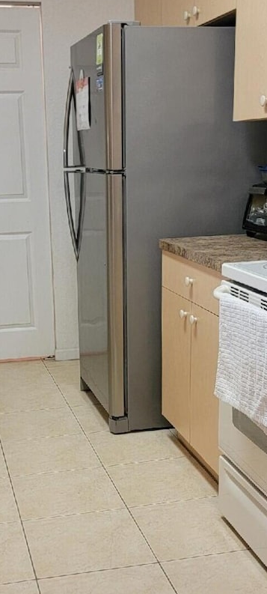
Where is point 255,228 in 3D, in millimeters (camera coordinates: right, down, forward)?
(467, -260, 2977)

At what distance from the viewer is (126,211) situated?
3150 millimetres

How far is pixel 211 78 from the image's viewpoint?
313 centimetres

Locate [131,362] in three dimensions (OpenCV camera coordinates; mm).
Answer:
(-10, 284, 3280)

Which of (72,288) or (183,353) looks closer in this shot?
(183,353)

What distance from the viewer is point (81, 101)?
11.5ft

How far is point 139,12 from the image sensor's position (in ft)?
14.0

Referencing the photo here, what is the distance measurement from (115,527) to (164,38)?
6.11 feet

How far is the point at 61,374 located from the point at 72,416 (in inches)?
30.8

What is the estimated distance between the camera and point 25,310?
4.60 metres

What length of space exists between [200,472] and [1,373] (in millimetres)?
1791

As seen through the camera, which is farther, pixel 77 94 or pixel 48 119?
pixel 48 119

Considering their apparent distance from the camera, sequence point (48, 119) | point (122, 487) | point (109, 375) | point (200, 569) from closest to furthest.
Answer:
1. point (200, 569)
2. point (122, 487)
3. point (109, 375)
4. point (48, 119)

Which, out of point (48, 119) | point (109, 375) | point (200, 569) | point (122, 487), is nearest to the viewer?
point (200, 569)

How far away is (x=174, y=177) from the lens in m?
3.17

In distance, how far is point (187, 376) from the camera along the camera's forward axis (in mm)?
2887

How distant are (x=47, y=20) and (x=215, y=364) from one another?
2.55 m

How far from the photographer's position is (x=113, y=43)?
118 inches

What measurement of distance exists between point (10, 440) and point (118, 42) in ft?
5.54

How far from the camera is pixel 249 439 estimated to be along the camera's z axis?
2.21 metres

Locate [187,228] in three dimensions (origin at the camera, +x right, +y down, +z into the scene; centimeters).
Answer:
(22, -28, 324)

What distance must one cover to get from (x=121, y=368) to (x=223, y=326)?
114 cm

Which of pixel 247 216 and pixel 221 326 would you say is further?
pixel 247 216
